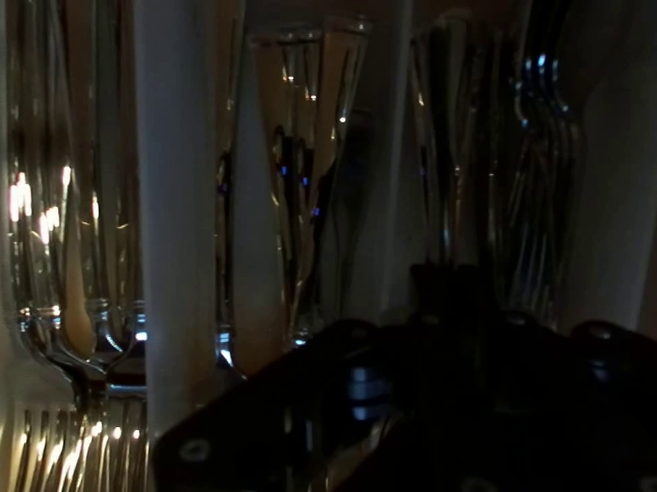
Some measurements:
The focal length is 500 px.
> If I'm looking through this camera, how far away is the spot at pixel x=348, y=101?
About 17 centimeters
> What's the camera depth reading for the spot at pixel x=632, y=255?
About 14 centimeters
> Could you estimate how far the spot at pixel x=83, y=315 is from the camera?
About 19 centimeters
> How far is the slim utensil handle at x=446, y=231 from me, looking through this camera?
About 17 centimeters
